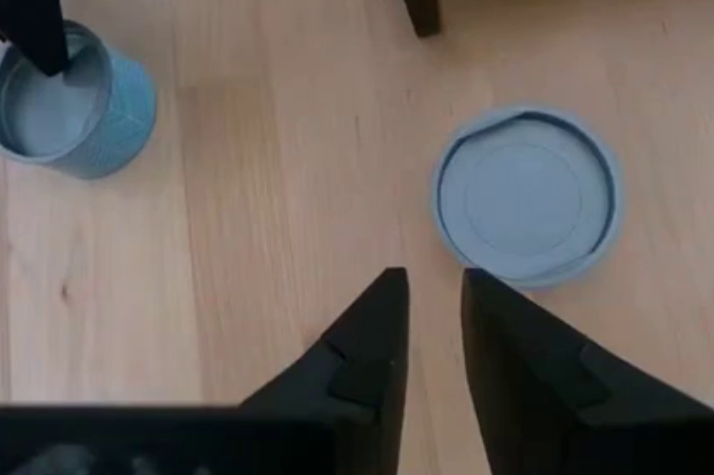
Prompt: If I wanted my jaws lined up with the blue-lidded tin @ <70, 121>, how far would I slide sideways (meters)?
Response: 0.146 m to the left.

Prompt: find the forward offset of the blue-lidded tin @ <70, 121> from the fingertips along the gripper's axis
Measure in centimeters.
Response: About 13.2 cm.

